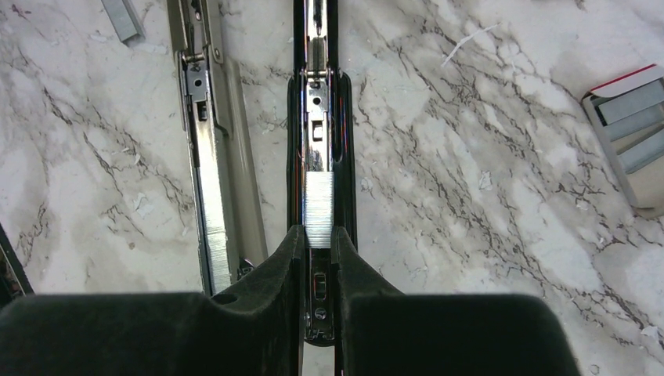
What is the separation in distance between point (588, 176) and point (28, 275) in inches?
13.60

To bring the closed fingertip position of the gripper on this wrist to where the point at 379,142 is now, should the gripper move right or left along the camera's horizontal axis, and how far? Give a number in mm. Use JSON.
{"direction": "right", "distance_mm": 32}

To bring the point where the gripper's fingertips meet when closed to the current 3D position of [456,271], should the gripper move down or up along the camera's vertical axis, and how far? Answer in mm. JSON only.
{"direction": "down", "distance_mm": 28}

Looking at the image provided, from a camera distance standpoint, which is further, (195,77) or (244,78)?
(244,78)

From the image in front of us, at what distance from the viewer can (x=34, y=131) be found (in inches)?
8.51

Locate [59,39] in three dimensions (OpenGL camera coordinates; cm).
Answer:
(-17.8, 9.7, -21.7)

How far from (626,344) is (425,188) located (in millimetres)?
141

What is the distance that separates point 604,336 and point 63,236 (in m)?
0.328

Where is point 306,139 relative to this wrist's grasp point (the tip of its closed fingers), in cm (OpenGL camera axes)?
(-0.9, 4.5, -2.5)

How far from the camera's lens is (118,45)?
0.704 ft

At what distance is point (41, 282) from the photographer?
21.2 cm

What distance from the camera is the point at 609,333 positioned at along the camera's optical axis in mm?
189

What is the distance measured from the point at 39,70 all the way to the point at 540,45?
313 mm

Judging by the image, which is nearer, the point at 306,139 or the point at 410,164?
the point at 306,139

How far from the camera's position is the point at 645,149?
0.187 m

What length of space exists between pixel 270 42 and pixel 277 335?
0.190 metres

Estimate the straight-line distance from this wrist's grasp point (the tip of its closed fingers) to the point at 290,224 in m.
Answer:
0.050

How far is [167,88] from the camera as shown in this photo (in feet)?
0.693

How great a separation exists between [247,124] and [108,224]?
10.7 centimetres

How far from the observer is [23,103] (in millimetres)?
217

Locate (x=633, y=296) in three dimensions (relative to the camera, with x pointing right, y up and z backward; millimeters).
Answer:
(168, -60, -189)

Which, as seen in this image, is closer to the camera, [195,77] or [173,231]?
[195,77]

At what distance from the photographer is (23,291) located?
0.212m

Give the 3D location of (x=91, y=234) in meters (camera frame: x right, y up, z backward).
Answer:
(-0.152, -0.028, -0.211)

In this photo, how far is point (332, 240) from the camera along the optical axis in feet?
0.407
